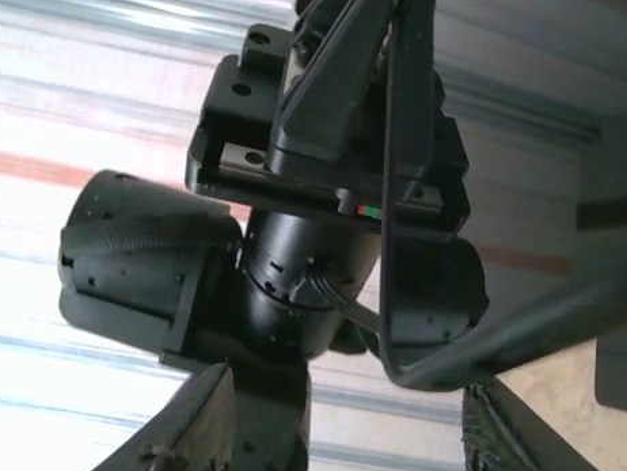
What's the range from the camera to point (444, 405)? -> 725 mm
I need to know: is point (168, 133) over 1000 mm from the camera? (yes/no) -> No
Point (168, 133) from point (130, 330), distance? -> 558 mm
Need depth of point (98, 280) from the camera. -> 227 mm
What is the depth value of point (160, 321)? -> 234 mm
